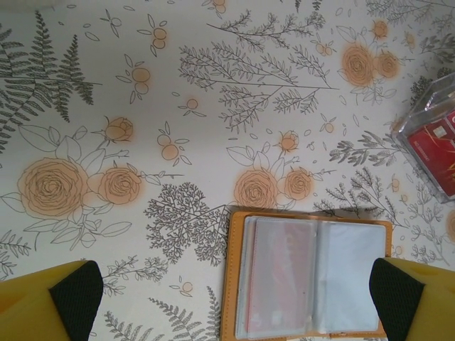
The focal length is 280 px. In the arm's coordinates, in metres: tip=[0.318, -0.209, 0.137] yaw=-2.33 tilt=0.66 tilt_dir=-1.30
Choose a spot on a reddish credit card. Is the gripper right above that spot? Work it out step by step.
Reddish credit card: pixel (281, 271)
Spot straight below the gripper: (173, 233)
Gap right in the picture ≈ 0.085 m
Gap up in the picture ≈ -0.035 m
Picture right, in the arm's axes = (cos(yaw), sin(yaw)) = (cos(-2.33), sin(-2.33)) = (-0.688, -0.725)
Picture up, in the arm's axes = (-sin(yaw), cos(yaw)) = (0.725, -0.688)
Move = gap right * picture right + gap up * picture up = 0.085 * (-0.688, -0.725) + (-0.035) * (0.725, -0.688) = (-0.084, -0.038) m
Target = tip + move = (0.318, -0.209) + (-0.084, -0.038) = (0.234, -0.247) m
Length of the move = sqrt((-0.084)^2 + (-0.038)^2) = 0.092 m
Lined up (within 0.02 m)? 0.092 >= 0.02, so no
